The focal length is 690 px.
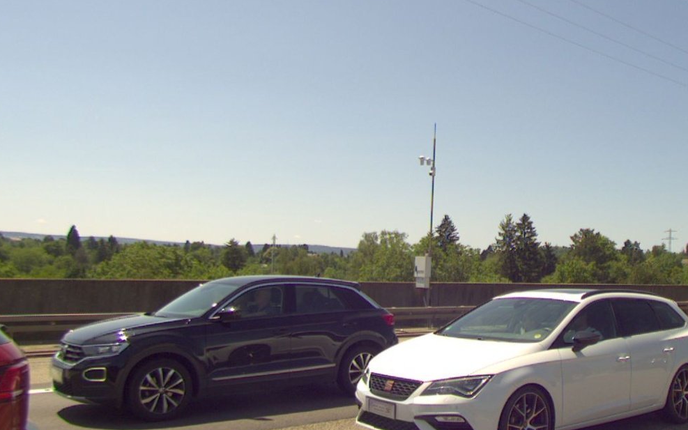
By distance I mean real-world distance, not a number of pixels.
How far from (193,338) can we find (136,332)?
1.91ft

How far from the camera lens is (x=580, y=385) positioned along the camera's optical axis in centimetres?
592

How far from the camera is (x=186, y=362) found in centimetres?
790

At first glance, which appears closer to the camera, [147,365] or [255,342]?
[147,365]

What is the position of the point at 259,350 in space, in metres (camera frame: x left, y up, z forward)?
(0.97, -1.52, 8.07)

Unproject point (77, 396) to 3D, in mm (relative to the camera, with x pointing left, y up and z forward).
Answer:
(2716, -1812, 7357)

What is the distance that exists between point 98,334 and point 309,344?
7.63 ft

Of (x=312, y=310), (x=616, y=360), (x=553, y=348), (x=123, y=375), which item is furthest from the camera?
(x=312, y=310)

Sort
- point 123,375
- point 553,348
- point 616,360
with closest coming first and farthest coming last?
point 553,348
point 616,360
point 123,375

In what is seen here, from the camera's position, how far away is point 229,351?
311 inches

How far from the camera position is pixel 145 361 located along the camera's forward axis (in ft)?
24.9

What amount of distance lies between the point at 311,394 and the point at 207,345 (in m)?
1.88

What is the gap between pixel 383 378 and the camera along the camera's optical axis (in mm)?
5918

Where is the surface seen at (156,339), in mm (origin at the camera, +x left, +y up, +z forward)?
(1962, -1271, 7502)

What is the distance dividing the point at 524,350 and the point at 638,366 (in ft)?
5.18

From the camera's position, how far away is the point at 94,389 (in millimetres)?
7339

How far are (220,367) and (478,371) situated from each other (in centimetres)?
341

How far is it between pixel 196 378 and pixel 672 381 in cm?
514

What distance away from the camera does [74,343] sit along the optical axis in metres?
7.74

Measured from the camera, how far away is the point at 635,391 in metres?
6.40

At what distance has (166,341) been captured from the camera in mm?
7531

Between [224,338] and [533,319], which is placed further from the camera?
[224,338]
